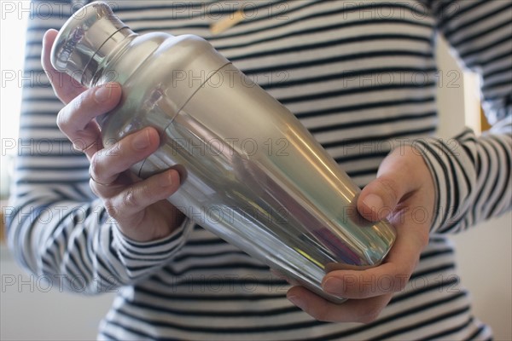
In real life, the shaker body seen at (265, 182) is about 16 centimetres long.
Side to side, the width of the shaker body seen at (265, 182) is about 9 centimetres.
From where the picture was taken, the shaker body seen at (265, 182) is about 50 centimetres away.
